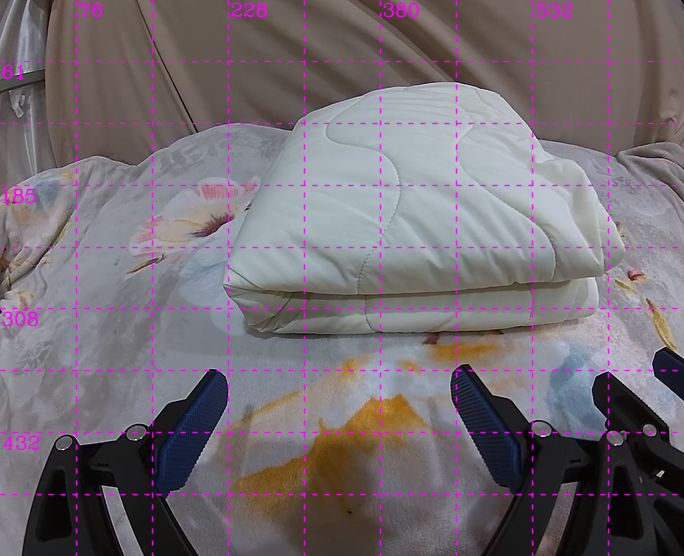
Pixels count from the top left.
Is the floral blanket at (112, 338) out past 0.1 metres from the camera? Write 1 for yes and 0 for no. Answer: 1
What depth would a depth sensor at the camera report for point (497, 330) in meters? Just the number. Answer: 0.178
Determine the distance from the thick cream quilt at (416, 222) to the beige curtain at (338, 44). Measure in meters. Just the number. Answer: 0.422
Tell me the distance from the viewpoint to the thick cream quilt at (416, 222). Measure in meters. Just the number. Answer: 0.138
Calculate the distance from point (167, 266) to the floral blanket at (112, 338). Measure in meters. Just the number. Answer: 0.107
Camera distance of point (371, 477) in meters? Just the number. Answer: 0.114
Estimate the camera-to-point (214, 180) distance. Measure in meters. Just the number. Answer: 0.408
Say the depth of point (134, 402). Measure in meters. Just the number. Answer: 0.149
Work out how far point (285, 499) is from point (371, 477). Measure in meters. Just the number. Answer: 0.041
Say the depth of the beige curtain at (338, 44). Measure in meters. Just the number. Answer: 0.369
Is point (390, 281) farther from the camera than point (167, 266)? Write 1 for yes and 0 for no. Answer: 0
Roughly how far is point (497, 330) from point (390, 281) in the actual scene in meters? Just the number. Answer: 0.092
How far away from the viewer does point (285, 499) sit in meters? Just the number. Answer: 0.107
